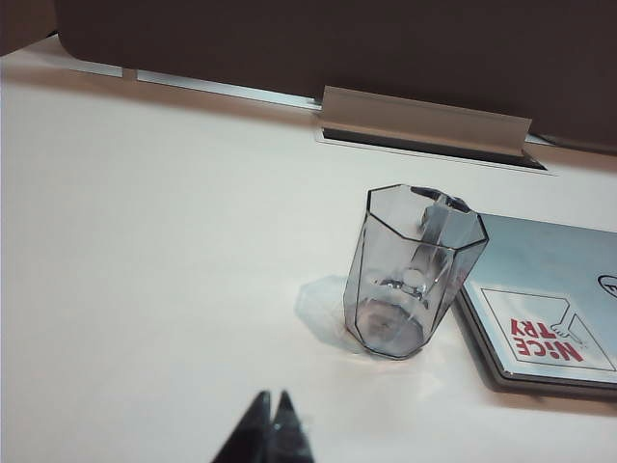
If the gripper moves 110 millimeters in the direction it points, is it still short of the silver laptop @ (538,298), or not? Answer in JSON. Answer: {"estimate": true}
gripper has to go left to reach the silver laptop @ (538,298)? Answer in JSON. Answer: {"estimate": false}
